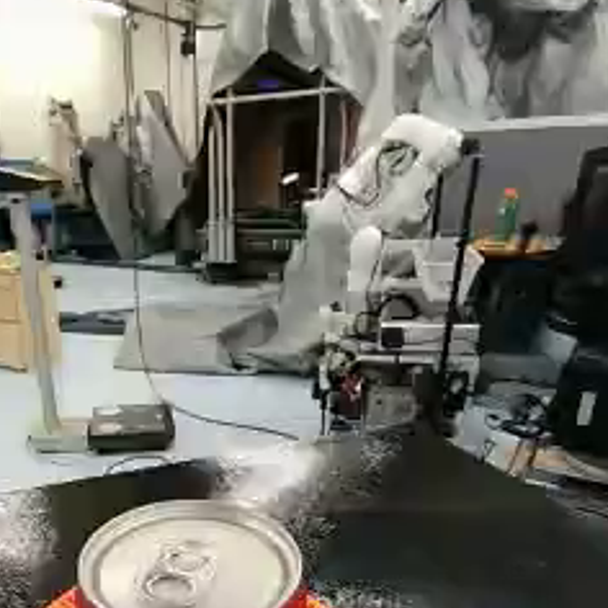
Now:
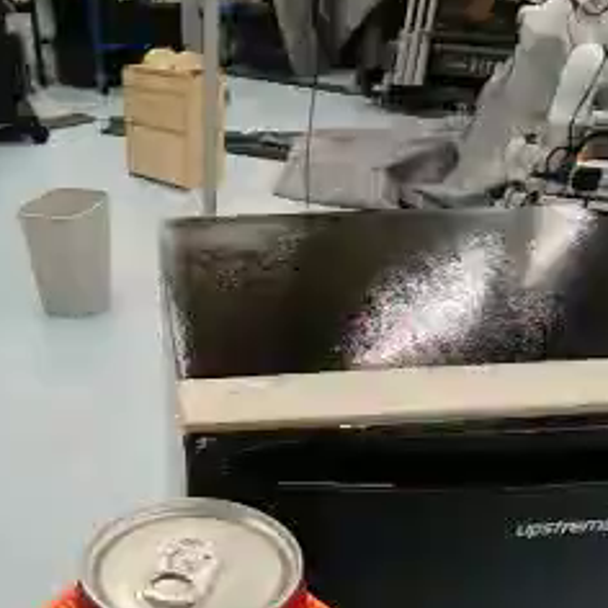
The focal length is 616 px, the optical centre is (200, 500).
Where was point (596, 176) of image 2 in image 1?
[399, 334]
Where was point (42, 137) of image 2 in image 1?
out of view
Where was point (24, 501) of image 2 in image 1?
out of view
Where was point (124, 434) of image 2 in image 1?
out of view
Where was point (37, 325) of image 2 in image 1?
out of view
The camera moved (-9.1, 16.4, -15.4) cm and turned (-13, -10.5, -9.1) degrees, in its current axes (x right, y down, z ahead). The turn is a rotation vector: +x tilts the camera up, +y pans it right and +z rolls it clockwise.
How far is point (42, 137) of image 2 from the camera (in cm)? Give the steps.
In image 1: out of view, so can't triangulate
Depth by eye ≈ 459.1 cm
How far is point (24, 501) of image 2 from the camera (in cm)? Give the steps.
In image 1: out of view, so can't triangulate
Depth by eye ≈ 148.9 cm
